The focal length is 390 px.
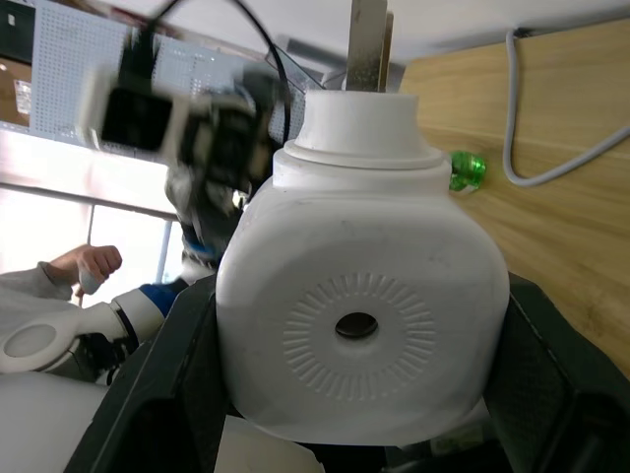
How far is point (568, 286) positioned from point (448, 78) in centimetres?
31.8

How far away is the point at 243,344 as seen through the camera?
0.074 m

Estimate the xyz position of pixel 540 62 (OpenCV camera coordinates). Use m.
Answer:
(0.212, -0.162, 0.354)

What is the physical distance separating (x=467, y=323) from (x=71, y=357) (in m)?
0.322

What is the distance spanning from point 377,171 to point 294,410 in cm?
5.1

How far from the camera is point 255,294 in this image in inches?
2.72

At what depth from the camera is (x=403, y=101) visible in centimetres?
6.9

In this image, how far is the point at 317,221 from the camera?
6.6 cm

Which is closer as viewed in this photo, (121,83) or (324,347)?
(324,347)

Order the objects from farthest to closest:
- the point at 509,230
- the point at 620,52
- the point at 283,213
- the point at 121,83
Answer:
the point at 509,230
the point at 620,52
the point at 121,83
the point at 283,213

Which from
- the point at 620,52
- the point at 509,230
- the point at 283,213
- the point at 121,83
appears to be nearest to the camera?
the point at 283,213

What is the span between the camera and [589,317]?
10.51 inches

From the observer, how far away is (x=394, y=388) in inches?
3.11

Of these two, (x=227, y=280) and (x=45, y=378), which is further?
(x=45, y=378)

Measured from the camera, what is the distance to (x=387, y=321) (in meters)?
0.073

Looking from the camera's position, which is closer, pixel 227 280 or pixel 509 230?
pixel 227 280

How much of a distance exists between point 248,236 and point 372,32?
0.150 ft

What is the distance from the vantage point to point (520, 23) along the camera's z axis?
0.381 metres

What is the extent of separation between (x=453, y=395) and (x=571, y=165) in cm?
29.4

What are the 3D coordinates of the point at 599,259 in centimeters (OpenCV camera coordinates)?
(20.2, 1.6, 26.8)

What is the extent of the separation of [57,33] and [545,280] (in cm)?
132.3

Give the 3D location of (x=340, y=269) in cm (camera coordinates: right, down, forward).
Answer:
(0.5, 0.6, 6.8)

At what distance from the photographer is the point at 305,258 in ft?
0.220
